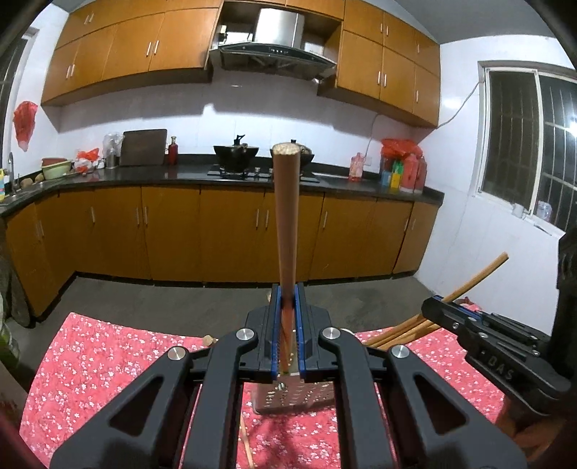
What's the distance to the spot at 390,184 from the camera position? 184 centimeters.
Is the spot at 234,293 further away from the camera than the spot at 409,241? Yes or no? No.
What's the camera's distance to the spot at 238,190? 123 centimeters.
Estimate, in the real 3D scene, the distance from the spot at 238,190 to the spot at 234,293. 70 centimeters.
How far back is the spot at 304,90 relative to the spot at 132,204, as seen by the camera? 48 centimeters.
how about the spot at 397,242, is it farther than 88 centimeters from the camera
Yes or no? Yes.
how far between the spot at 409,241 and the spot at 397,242 13 centimeters.
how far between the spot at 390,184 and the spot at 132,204 203 centimeters.
